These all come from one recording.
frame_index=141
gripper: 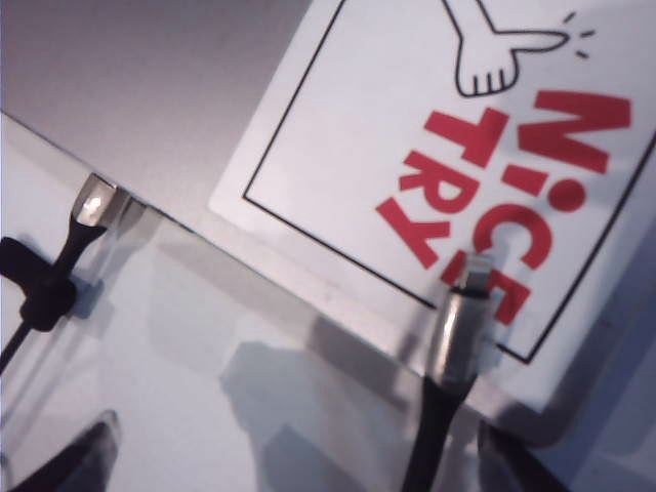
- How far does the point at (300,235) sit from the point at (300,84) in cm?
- 3.9 cm.
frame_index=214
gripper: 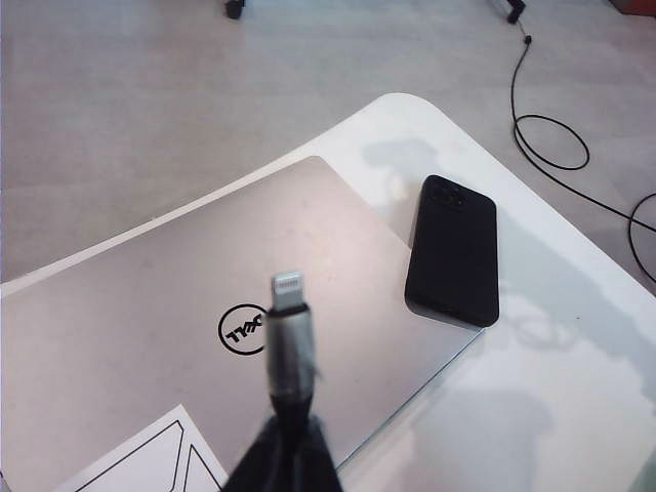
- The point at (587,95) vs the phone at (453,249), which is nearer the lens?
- The phone at (453,249).
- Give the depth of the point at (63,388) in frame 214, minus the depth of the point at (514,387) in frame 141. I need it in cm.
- 20.6 cm.
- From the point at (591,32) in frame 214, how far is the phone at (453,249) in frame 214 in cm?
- 244.0 cm.
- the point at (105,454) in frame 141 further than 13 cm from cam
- No.
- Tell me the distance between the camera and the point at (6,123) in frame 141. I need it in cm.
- 18.9 cm.
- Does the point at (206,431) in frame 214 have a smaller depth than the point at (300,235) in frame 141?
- No.
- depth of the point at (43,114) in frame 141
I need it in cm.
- 15.0 cm.
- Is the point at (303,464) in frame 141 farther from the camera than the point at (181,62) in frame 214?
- No.
